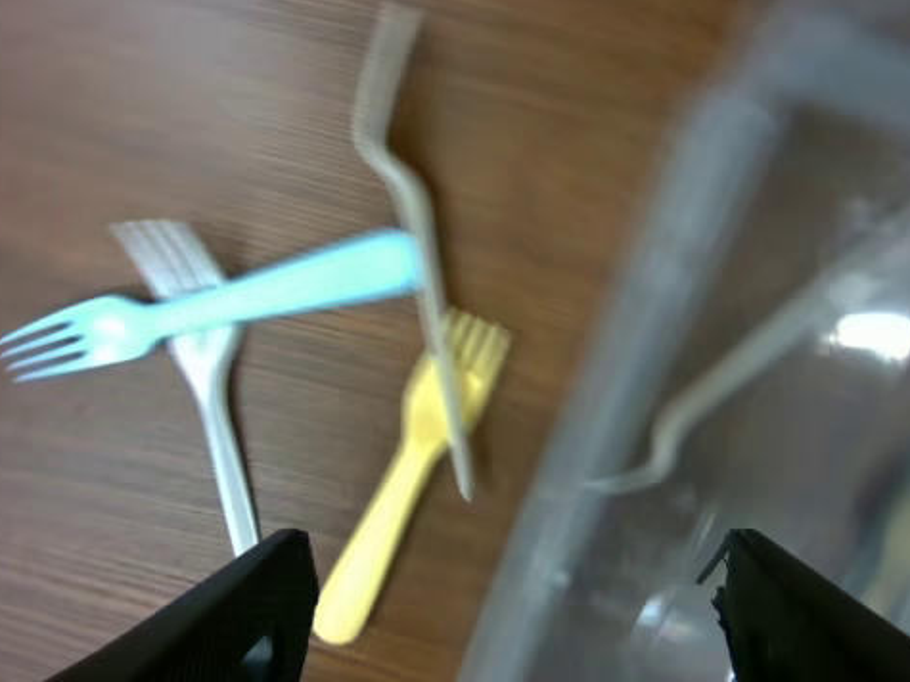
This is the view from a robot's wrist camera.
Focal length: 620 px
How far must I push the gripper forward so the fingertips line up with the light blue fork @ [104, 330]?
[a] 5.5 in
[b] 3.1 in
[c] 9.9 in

a

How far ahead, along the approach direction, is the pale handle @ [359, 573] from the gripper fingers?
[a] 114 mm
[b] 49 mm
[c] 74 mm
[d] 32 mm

a

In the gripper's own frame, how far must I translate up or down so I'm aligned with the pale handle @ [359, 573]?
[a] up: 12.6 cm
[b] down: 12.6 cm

b

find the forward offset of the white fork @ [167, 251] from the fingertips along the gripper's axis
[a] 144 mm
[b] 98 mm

a

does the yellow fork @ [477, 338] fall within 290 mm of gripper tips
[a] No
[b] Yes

b

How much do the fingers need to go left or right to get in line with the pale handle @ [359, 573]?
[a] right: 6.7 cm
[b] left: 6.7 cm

b

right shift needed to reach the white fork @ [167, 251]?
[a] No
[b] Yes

a

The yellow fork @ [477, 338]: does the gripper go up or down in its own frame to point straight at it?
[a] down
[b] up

a

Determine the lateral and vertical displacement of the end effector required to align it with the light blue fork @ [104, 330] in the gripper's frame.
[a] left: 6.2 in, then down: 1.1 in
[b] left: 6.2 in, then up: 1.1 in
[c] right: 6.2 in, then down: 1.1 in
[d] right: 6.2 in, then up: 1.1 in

a

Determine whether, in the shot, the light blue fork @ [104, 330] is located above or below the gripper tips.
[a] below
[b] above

b

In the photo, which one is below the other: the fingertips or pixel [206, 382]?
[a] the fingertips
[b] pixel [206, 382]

a

